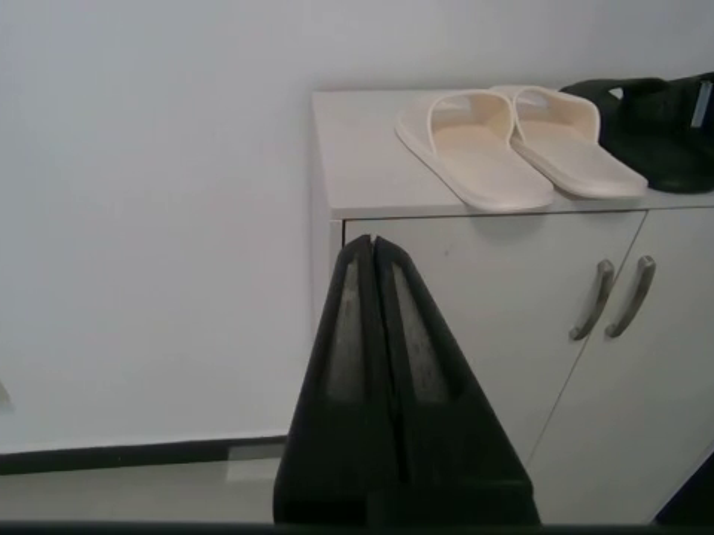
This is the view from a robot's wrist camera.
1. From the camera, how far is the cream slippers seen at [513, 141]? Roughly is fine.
Roughly 42 cm.
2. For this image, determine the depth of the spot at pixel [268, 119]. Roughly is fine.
Roughly 59 cm.
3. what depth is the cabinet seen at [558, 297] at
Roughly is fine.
Roughly 44 cm.
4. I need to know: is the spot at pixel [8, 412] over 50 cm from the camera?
Yes.
